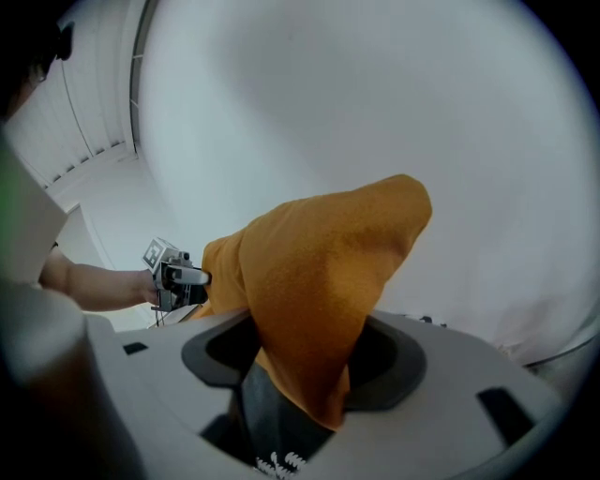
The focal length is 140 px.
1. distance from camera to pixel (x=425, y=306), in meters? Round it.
Close to 0.23 meters.
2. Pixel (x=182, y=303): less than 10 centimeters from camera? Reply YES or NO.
NO
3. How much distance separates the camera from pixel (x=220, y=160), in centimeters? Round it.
Somewhere near 35 centimeters.
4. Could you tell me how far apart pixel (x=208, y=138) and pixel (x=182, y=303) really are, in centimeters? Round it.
I'd say 46 centimeters.
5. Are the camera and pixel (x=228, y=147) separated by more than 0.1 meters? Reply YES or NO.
YES
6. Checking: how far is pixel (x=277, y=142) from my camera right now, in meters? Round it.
0.24 meters or so.
